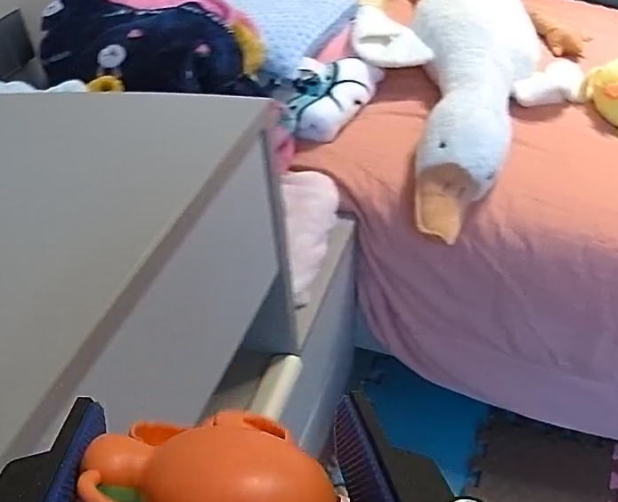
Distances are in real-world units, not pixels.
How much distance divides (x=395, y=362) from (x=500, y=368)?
0.28 m

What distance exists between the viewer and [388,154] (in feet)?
2.77

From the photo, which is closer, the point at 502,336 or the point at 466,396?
the point at 502,336

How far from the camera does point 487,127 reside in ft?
2.48

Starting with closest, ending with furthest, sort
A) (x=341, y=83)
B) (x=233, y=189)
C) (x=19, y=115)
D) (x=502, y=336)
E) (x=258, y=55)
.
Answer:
(x=233, y=189)
(x=19, y=115)
(x=258, y=55)
(x=502, y=336)
(x=341, y=83)

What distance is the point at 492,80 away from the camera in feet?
2.83

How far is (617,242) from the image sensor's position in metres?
0.72

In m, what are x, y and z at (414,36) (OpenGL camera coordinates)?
(0.218, 0.417, -1.008)

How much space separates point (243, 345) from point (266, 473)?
54.6 cm

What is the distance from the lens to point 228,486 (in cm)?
8.4

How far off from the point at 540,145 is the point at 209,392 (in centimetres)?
71.4

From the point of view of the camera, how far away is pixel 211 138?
0.39 m

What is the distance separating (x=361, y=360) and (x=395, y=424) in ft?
0.54

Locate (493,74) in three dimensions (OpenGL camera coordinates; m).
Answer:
(0.326, 0.302, -0.875)

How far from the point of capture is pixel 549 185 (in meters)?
0.79

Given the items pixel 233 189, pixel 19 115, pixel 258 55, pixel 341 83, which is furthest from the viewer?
pixel 341 83

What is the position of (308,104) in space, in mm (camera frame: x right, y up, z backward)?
(3, 234, -857)

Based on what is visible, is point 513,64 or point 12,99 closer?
point 12,99

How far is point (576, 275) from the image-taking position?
2.425 feet

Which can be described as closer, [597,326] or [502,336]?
[597,326]

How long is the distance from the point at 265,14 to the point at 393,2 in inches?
27.07

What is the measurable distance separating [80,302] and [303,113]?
2.094 ft

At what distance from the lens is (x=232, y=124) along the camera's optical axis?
399 millimetres
